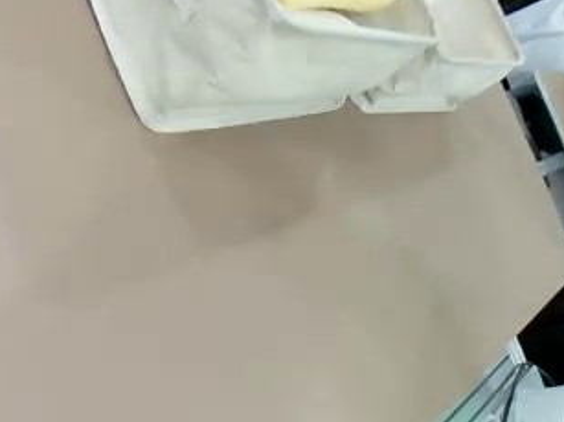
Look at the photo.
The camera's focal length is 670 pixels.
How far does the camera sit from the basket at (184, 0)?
roughly 429 mm
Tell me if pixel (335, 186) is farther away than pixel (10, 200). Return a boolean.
true
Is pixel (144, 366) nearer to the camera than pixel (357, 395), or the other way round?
pixel (144, 366)
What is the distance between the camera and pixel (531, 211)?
roughly 1034 mm
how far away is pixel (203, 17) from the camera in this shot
roughly 426 mm
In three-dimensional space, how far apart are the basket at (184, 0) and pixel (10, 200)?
roughly 172 mm
